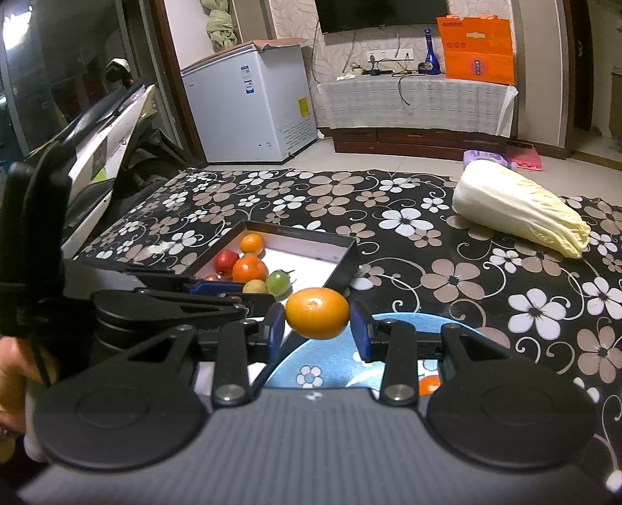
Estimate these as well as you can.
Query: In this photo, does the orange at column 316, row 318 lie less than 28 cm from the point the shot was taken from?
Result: yes
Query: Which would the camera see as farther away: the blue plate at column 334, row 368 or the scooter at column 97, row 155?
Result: scooter
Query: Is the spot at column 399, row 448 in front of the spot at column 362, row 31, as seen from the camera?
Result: yes
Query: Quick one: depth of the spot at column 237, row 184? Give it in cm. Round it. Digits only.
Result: 62
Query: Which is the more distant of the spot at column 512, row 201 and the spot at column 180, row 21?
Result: spot at column 180, row 21
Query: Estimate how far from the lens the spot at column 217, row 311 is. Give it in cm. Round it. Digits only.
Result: 14
